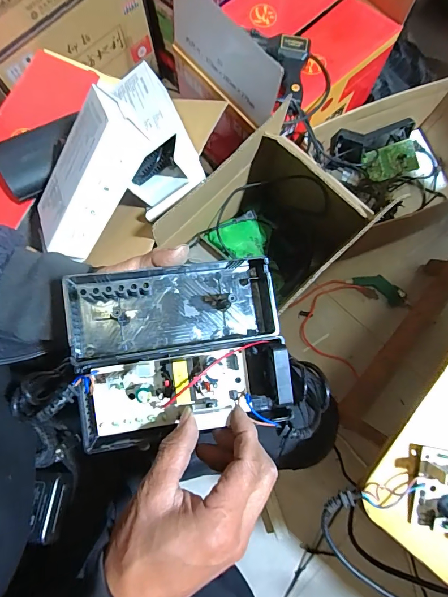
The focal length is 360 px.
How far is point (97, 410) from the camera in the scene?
309 mm

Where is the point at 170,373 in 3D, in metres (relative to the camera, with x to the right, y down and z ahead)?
(-0.043, 0.061, 0.288)

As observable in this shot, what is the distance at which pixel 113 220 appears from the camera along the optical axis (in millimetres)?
611

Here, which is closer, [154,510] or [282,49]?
[154,510]

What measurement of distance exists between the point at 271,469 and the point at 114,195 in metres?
0.438

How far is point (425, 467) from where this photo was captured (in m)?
0.305

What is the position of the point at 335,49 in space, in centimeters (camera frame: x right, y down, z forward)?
(22.8, -50.9, 72.8)

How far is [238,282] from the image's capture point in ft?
1.127

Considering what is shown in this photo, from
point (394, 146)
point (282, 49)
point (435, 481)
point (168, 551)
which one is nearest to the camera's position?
point (168, 551)

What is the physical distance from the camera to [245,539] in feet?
0.779

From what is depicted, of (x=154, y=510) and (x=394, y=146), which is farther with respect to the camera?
(x=394, y=146)

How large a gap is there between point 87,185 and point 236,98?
348 mm

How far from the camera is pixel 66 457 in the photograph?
1.117 ft

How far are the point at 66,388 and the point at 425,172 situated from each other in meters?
0.962

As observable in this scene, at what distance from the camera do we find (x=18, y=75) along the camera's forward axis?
72.0cm

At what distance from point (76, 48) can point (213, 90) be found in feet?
1.077

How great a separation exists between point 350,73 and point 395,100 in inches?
5.61

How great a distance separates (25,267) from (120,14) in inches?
29.71

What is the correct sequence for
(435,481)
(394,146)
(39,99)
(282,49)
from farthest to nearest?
(394,146) → (39,99) → (282,49) → (435,481)

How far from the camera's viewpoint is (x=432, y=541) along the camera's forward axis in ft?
0.995

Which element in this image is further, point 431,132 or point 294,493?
point 431,132

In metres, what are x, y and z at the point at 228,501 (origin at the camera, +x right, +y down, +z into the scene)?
(0.003, 0.131, 0.230)

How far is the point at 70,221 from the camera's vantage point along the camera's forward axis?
550 millimetres
